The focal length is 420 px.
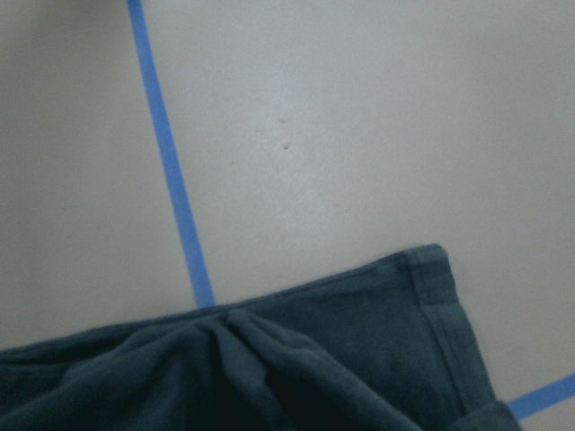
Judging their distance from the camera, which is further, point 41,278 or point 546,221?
point 546,221

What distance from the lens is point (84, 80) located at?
0.278 metres

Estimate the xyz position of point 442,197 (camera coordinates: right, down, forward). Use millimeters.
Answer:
(100, -11, 270)

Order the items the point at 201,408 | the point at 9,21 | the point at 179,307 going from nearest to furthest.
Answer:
the point at 201,408
the point at 179,307
the point at 9,21

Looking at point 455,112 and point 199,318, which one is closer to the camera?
point 199,318

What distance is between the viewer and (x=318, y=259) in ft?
0.794

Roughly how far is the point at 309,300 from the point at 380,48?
0.682 ft

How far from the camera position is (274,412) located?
0.201m

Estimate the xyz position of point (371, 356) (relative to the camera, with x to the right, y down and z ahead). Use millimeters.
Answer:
(44, 75, 219)

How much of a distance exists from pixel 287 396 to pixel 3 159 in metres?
0.213

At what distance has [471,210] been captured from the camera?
0.268 meters

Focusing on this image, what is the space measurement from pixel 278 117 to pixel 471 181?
0.136 m

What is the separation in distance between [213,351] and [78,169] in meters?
0.136

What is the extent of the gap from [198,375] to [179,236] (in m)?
0.077

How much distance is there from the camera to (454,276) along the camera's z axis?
247mm

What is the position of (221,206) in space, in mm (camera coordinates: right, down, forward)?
(-40, -4, 249)

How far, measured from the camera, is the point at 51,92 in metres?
0.270

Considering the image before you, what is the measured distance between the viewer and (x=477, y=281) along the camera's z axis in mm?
247

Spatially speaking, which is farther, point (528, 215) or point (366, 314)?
point (528, 215)

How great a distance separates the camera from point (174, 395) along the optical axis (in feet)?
0.653

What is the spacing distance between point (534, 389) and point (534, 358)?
16 millimetres

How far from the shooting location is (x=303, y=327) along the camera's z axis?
22.2 centimetres

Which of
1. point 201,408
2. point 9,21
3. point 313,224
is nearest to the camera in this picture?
point 201,408
